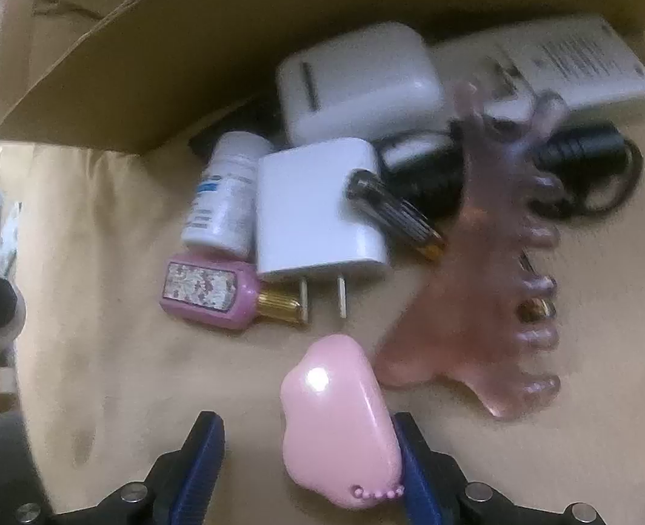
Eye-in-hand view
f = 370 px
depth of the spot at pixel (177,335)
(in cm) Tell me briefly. 14.4 cm or so.
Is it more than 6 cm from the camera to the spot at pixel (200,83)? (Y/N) Y
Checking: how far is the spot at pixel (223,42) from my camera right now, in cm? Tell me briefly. I'd estimate 10.6 cm.
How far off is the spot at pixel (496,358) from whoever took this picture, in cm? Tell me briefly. I'd say 10.1 cm.
